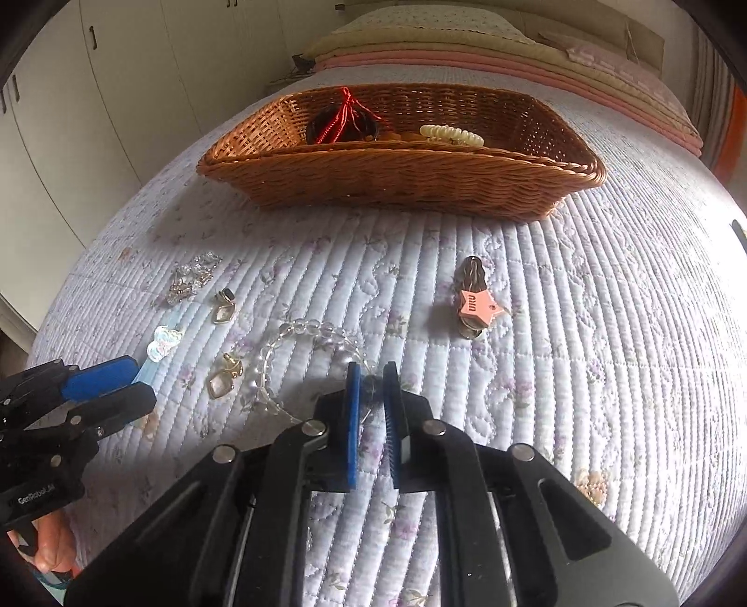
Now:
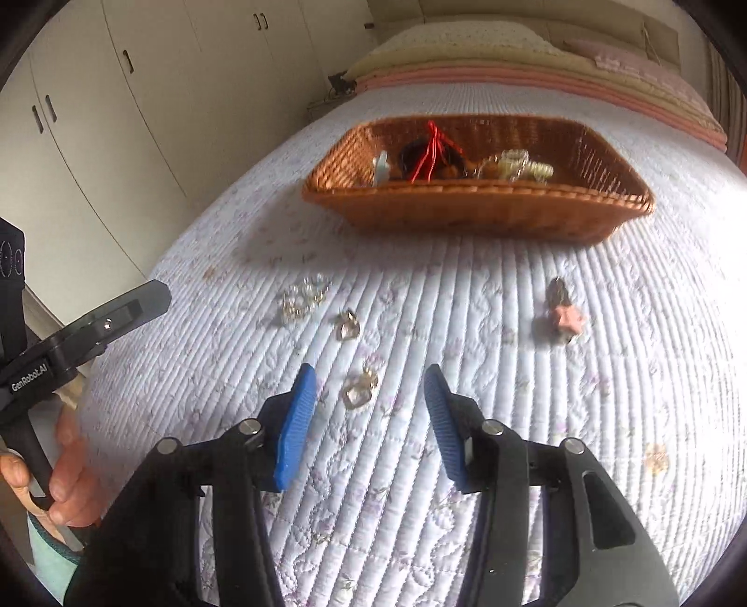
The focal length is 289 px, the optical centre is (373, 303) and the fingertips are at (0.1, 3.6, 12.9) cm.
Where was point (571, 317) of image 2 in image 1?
[481, 304]
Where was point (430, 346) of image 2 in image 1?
[302, 332]
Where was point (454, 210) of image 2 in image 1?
[345, 176]
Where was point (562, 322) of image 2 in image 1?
[467, 310]
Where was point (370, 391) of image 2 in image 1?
[232, 380]
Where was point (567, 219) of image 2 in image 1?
[490, 187]
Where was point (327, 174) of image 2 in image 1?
[231, 146]
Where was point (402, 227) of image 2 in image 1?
[302, 199]
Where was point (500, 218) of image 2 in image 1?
[402, 185]
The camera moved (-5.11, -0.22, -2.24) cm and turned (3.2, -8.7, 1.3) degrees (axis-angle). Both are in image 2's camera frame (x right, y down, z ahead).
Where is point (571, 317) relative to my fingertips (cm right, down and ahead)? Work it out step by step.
In image 1: (481, 304)
Lens distortion: too large to triangulate
Depth by eye: about 15.2 cm
Right of the camera: about 12.7 cm
Down from the camera: about 0.9 cm
Offset = (right, down, depth) - fingertips = (12.7, 0.9, 15.2) - (0.1, 3.6, 12.9) = (12.6, -2.7, 2.3) cm
Would closing now pinch that exact spot? no
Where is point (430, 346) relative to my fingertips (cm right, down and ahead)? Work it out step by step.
In image 1: (302, 332)
Lens distortion: small
With the camera's turn undone = (302, 332) rotated by (-3.2, 8.7, -1.3) degrees = (348, 349)
Parallax in x = 348 - 430 = -82 px
Pixels from centre = 348 - 373 = -25 px
Depth = (focal length * move right - pixels from centre * move ahead) / parallax = (289 * (-5.11) - (-25) * (-2.24)) / (-82) = (-1476.79 - 56) / (-82) = -1532.79 / (-82) = 18.7 cm
Right of the camera = (x - centre x) * depth / focal length = (430 - 373) * 18.7 / 289 = 3.7 cm
Down from the camera = (y - centre y) * depth / focal length = (346 - 303) * 18.7 / 289 = 2.8 cm
Offset = (right, down, depth) - fingertips = (3.7, 2.8, 18.7) - (0.1, 3.6, 12.9) = (3.6, -0.8, 5.8) cm
Would closing now pinch that exact spot? no
